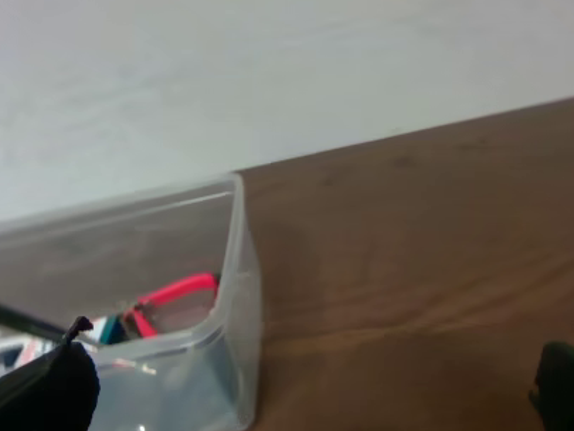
1. If I wanted my jaws lined up with the container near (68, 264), how far would I slide sideways?
A. 22.0 cm left
B. 22.0 cm right
A.
2. Along the tool's pointing axis, how far past the tip is the container?
A. 28.0 cm
B. 41.7 cm
A.
